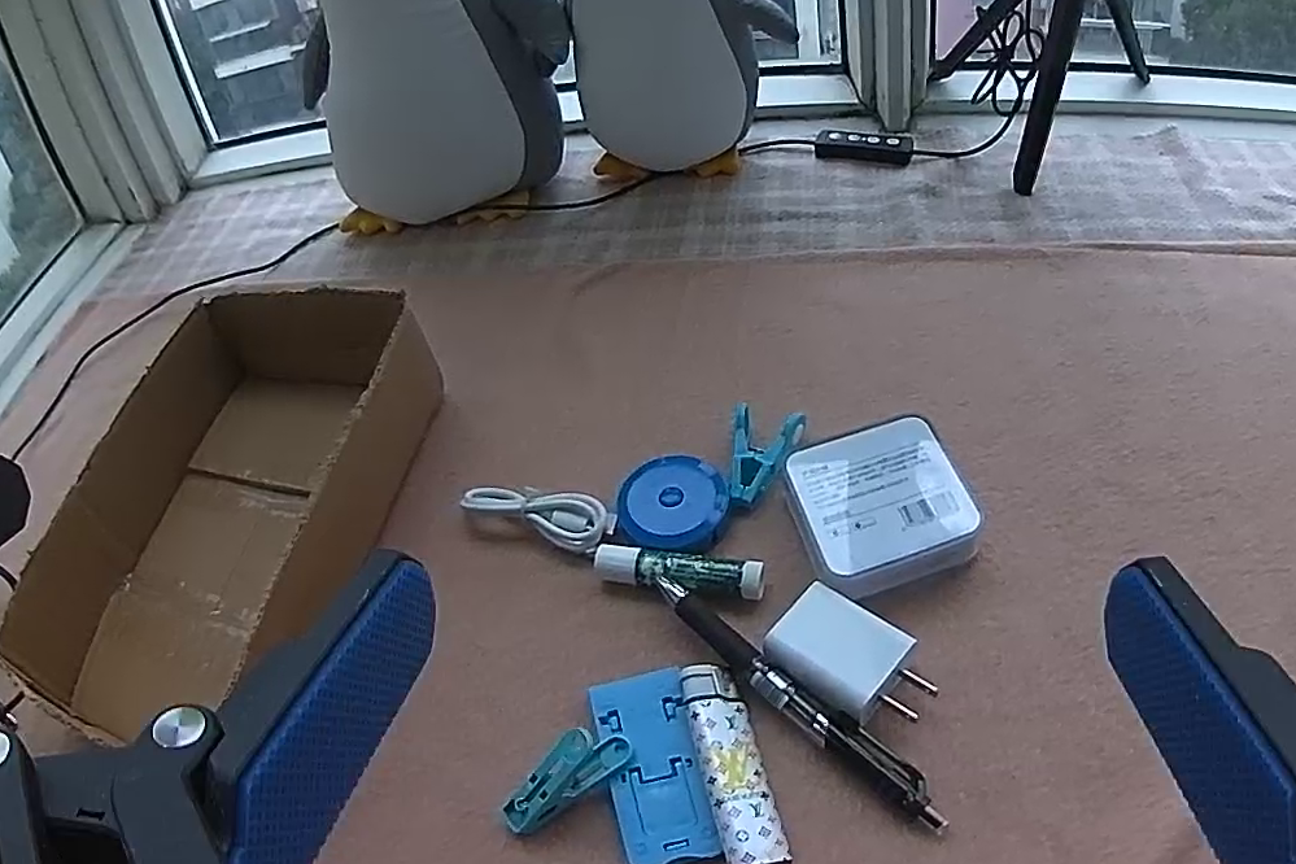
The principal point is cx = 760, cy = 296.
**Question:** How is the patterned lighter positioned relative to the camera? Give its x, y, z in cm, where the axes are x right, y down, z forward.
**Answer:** [-1.0, 15.8, 24.3]

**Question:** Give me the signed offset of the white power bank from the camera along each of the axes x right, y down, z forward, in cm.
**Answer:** [4.6, 7.2, 31.4]

